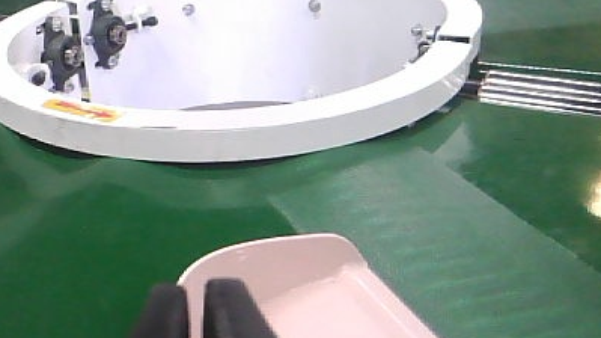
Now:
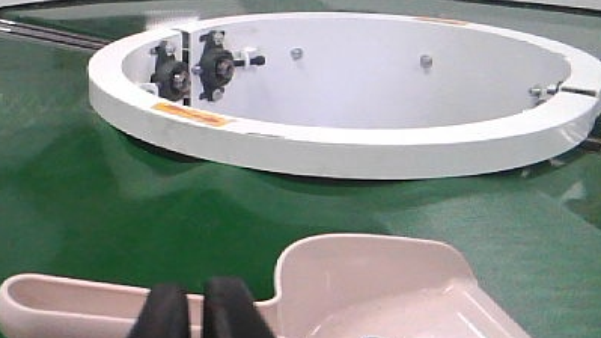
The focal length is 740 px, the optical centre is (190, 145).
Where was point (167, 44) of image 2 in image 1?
[54, 20]
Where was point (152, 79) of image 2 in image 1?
[43, 58]
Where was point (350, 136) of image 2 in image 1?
[241, 118]
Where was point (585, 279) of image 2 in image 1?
[464, 245]
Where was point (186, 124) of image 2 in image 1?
[77, 122]
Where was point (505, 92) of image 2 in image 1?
[390, 31]
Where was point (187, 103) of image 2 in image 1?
[83, 77]
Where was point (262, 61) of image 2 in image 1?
[155, 21]
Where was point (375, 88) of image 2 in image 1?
[269, 36]
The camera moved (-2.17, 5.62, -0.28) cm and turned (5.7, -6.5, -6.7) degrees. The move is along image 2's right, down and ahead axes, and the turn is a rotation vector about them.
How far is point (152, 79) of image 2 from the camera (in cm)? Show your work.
Match in image 1: (43, 58)
Lens distortion: small
Without the rotation = (43, 58) rotated by (-5.7, 6.5, 6.7) degrees = (136, 121)
Parallax in y = 121 - 79 = 42 px
Pixels from centre = 121 - 145 = -24 px
Depth = (focal length · move down - pixels from centre · move ahead) / parallax = (740 · 5.62 - (-24) · (-0.28)) / 42 = (4158.8 - 6.72) / 42 = 4152.08 / 42 = 98.9 cm
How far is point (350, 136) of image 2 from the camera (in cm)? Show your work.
Match in image 1: (241, 118)
Lens distortion: small
Without the rotation = (241, 118) rotated by (-5.7, 6.5, 6.7) degrees = (325, 203)
Parallax in y = 203 - 136 = 67 px
Pixels from centre = 203 - 145 = 58 px
Depth = (focal length · move down - pixels from centre · move ahead) / parallax = (740 · 5.62 - 58 · (-0.28)) / 67 = (4158.8 - (-16.24)) / 67 = 4175.04 / 67 = 62.3 cm
